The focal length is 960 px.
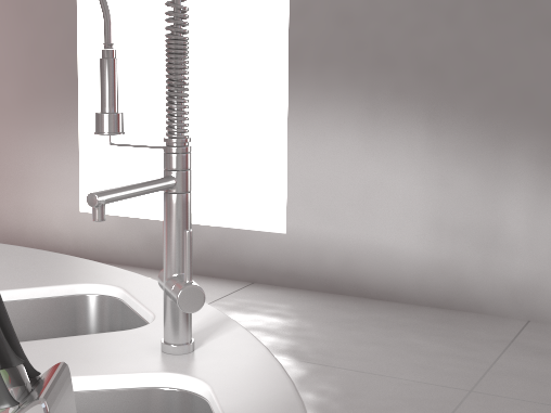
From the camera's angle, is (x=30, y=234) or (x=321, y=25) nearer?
(x=321, y=25)

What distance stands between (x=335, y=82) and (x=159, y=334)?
3683 millimetres

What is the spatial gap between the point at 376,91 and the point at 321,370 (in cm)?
161

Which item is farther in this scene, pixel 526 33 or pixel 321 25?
pixel 321 25

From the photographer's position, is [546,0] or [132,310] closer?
[132,310]

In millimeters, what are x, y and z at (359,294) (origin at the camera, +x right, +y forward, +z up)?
(441, 5148, -463)

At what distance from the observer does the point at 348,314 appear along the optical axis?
15.8ft

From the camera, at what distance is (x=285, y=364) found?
4.05m

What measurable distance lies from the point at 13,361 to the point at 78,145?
204 inches

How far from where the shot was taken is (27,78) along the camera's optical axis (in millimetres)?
5916

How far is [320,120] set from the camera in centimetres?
510

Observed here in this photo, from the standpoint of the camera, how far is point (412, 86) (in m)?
4.86

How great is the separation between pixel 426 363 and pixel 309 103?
1.63 metres

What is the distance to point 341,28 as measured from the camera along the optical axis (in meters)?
4.97

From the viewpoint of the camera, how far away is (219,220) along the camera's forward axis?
5.65m

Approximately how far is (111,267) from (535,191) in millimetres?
3179

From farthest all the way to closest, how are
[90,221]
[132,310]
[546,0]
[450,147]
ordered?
[90,221] → [450,147] → [546,0] → [132,310]

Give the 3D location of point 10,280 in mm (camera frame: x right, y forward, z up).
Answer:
(-500, 1795, -139)

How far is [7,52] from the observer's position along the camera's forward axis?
5957mm

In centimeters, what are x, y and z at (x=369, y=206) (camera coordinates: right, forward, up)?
(49, 505, 0)

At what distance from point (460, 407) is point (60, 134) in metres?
3.23

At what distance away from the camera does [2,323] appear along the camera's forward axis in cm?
77

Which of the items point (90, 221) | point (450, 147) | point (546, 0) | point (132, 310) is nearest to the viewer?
point (132, 310)
